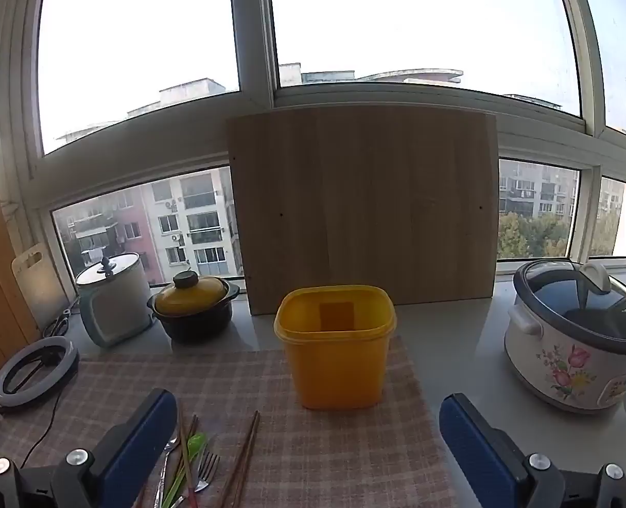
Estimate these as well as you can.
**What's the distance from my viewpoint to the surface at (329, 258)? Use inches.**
around 24.9in

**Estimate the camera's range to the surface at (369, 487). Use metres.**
around 0.279m

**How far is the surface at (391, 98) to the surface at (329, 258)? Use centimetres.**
around 37.7cm

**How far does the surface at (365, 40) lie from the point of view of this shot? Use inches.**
around 23.4in

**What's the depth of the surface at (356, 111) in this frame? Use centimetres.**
around 56.0cm

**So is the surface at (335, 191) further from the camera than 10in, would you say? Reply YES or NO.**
YES

